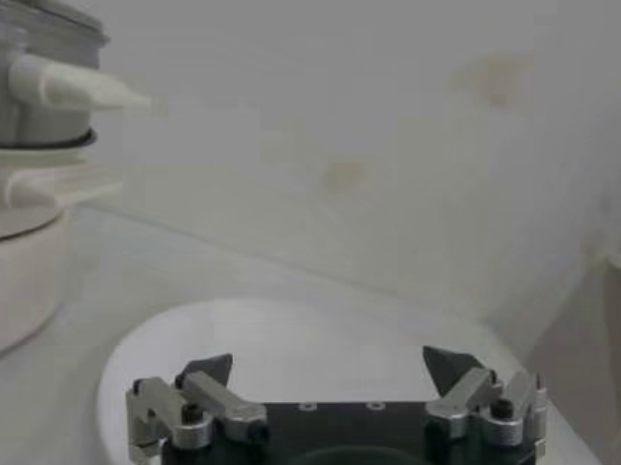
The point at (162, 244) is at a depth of 60cm.
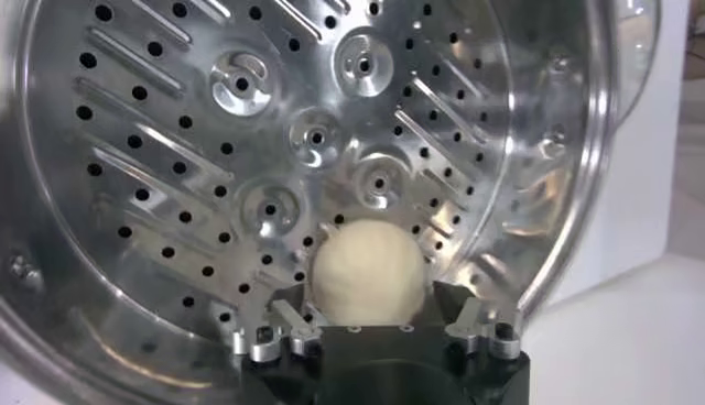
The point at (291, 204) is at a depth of 22cm.
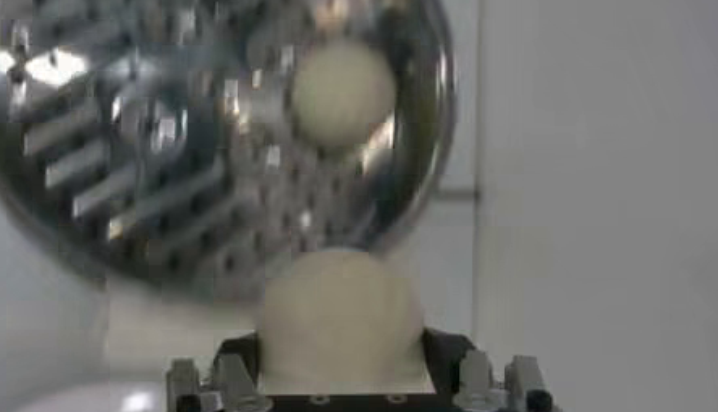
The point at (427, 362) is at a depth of 22cm.
